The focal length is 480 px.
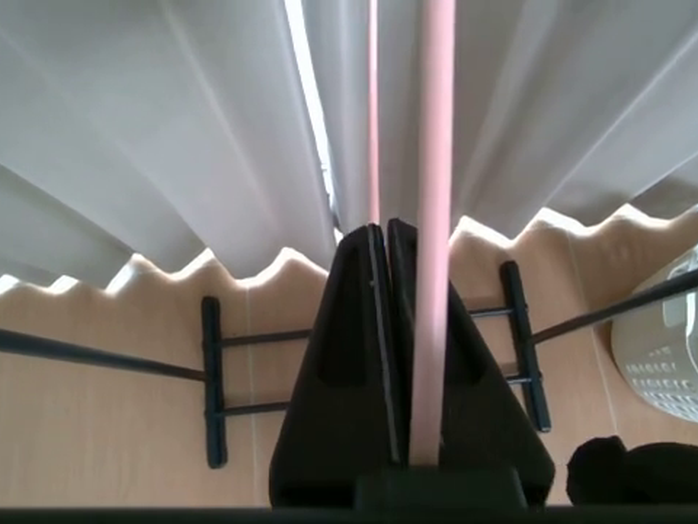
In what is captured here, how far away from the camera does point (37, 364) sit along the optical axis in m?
1.186

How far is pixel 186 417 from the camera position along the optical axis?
1136mm

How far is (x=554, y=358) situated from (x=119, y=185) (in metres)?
1.009

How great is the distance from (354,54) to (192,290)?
2.958 ft

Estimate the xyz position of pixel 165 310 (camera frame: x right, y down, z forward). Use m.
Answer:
(-0.474, 0.125, 1.220)

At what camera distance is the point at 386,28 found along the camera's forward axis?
49.3 centimetres

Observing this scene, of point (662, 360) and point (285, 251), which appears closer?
point (662, 360)

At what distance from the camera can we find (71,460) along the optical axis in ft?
3.659

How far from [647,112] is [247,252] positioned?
81.2 centimetres

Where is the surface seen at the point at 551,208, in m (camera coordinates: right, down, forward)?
(0.509, -0.134, 1.193)

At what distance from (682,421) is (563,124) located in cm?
81.0

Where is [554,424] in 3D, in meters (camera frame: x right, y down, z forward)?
(0.476, 0.376, 1.096)

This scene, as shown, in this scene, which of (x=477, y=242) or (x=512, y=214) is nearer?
(x=512, y=214)

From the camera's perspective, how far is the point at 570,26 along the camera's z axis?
1.866 feet

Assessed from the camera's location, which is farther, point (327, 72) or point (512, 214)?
point (512, 214)

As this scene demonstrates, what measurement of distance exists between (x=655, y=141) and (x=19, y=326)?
58.78 inches

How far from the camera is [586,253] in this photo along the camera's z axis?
4.001 feet

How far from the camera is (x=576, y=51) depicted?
0.598m

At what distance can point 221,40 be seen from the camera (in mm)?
483

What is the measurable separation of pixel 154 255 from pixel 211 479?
0.535 meters

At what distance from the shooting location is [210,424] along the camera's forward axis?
3.613ft

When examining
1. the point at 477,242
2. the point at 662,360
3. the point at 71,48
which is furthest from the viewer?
the point at 477,242

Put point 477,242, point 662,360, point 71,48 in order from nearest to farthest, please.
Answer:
point 71,48 → point 662,360 → point 477,242
